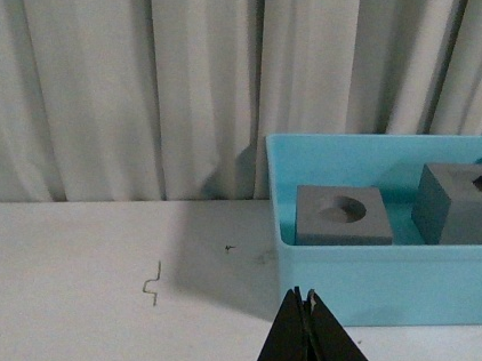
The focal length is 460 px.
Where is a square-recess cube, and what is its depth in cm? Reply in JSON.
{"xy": [334, 214], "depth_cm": 47.0}
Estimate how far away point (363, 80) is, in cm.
56.0
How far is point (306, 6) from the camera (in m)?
0.48
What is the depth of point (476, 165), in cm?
55.0
